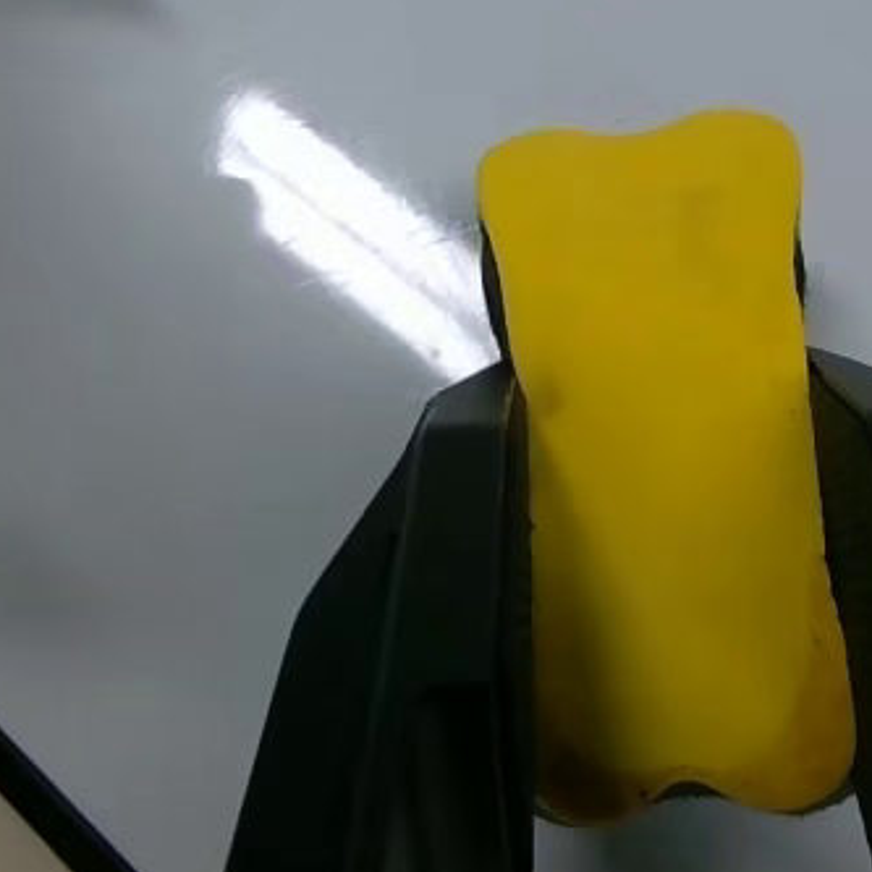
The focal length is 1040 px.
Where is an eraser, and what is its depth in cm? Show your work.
Position in the image: (663, 438)
Opposite edges: (634, 134), (698, 788)
Span in the image = √((698 − 634)² + (788 − 134)²) = 657 px
Real span ≈ 6.2 cm
Depth = focal length × real span ÷ span in the image = 1040 × 6.2 ÷ 657 = 9.8 cm
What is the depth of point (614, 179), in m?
0.11
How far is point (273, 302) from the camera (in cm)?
13.4
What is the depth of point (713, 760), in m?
0.08
